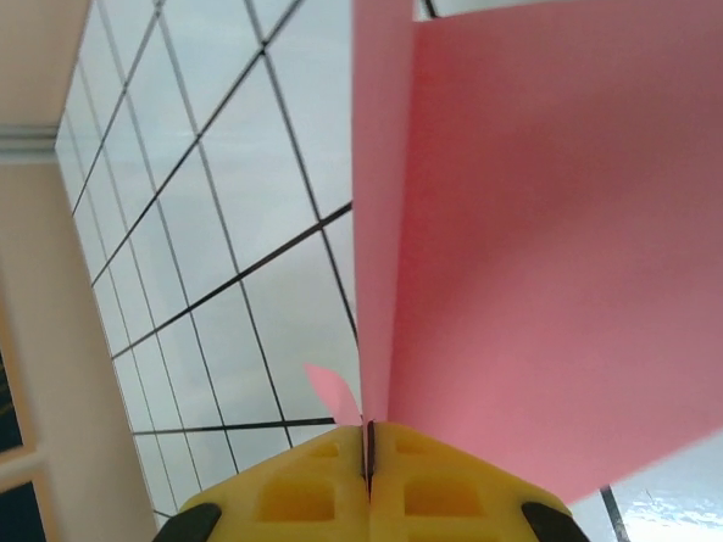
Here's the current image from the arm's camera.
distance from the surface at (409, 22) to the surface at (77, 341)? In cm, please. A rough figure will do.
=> around 64 cm
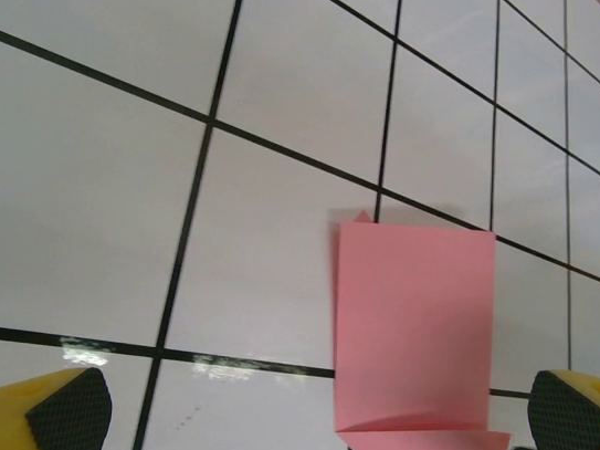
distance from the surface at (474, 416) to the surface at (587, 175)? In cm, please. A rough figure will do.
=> around 25 cm
